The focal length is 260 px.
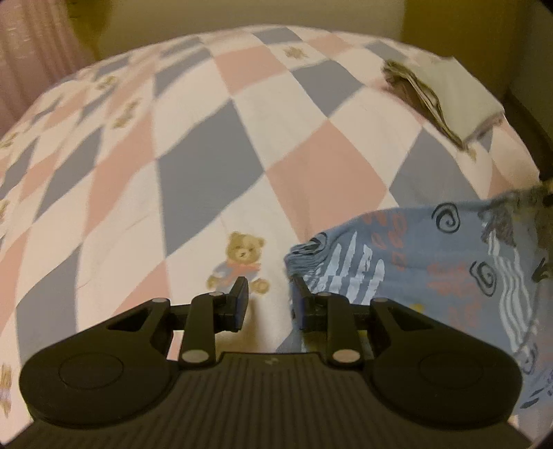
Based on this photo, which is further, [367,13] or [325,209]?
[367,13]

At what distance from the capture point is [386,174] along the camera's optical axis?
249 millimetres

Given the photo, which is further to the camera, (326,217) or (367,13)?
(367,13)

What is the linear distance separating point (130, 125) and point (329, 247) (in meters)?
0.36

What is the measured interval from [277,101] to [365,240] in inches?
9.24

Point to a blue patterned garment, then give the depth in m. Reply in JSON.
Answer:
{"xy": [431, 261], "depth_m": 0.170}

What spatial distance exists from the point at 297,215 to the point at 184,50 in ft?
1.69

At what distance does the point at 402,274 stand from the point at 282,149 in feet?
0.60

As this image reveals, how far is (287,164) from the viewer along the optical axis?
0.27 m

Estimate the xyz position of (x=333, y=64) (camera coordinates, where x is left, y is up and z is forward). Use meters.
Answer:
(-0.116, 0.282, 0.395)

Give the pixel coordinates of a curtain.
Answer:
(31, 48)

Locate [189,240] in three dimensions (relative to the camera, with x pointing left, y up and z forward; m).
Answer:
(0.073, -0.020, 0.221)

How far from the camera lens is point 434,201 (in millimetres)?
221

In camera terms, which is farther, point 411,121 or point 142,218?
point 411,121

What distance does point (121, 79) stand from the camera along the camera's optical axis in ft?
1.70

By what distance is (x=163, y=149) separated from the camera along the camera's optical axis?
0.968 feet

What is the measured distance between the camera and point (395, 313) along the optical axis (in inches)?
3.28

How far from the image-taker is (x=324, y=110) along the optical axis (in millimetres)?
313

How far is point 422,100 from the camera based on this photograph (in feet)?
0.97

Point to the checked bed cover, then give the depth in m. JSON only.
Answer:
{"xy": [207, 145], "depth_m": 0.289}
